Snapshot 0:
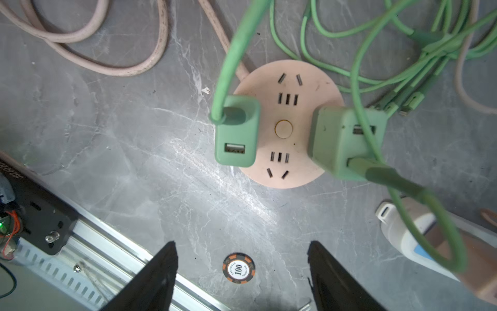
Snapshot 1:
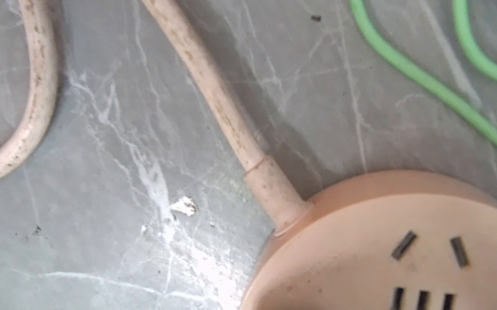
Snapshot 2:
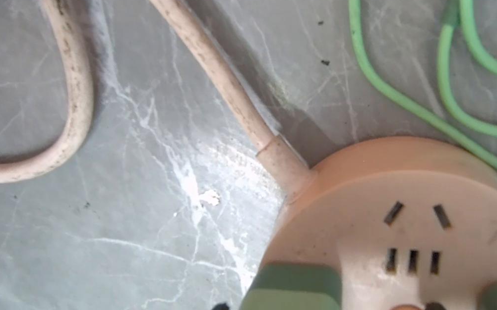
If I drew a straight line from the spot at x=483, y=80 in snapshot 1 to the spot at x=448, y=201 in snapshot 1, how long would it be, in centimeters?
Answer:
4.2
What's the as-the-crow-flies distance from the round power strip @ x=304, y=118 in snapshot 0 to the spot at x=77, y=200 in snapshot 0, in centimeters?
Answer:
27.2
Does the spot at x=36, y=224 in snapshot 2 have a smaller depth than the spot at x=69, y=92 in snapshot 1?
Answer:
No
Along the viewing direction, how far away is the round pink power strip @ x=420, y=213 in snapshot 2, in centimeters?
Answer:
8.6
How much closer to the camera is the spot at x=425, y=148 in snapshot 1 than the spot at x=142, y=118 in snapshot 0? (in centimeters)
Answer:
5.8
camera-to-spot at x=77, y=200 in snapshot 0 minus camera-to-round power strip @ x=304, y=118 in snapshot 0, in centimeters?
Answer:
6.7
